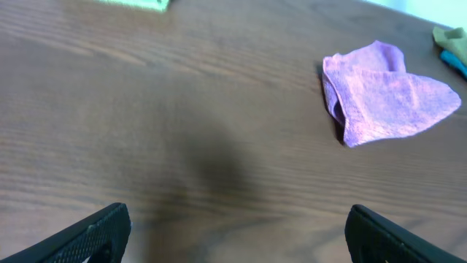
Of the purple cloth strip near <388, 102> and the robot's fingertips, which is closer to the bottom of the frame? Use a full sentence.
The robot's fingertips are nearer the bottom of the frame than the purple cloth strip near <388, 102>.

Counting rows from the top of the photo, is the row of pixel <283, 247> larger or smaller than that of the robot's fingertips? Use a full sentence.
The row number is larger for pixel <283, 247>.

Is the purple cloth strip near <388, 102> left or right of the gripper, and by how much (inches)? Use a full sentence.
Lining my fingers up with the purple cloth strip near <388, 102> takes a sideways move of 9.7 in right.

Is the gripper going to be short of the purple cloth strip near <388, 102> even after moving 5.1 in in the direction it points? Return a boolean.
True

